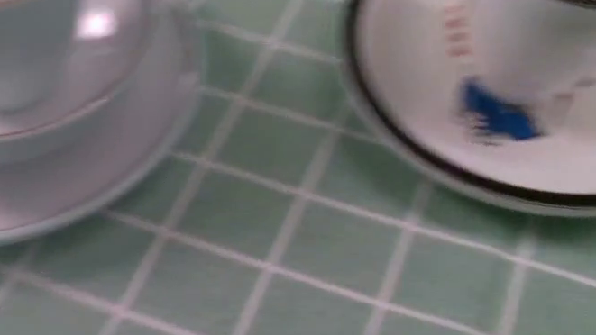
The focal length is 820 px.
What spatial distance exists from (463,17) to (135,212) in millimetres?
193

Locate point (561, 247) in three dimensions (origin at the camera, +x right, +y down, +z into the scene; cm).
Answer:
(11.0, 3.4, 35.3)

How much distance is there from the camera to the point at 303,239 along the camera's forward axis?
0.346m

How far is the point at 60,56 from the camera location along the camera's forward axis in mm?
334

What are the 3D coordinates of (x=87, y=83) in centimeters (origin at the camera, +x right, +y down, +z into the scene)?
(-9.1, -3.7, 35.1)

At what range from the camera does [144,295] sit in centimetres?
32.5

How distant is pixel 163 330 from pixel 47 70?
11.8cm

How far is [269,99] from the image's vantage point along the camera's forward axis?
0.391m

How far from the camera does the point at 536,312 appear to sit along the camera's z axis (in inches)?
13.13

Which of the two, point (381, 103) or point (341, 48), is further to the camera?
point (341, 48)

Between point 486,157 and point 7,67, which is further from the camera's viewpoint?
point 486,157

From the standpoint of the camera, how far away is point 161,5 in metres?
0.395

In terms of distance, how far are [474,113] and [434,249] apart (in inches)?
2.92

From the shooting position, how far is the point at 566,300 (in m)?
0.338

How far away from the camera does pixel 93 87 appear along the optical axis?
34.8 cm

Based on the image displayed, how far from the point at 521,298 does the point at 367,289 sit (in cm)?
6.2

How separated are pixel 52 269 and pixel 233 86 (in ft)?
0.411

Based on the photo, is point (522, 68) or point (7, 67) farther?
point (522, 68)

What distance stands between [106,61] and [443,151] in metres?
0.153

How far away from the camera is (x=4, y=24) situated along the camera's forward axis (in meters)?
0.298

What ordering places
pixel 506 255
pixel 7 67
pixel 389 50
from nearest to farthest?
pixel 7 67, pixel 506 255, pixel 389 50

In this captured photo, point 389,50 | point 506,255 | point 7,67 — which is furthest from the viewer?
point 389,50

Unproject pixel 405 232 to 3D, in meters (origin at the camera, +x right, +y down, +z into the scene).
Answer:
(0.045, 0.028, 0.352)
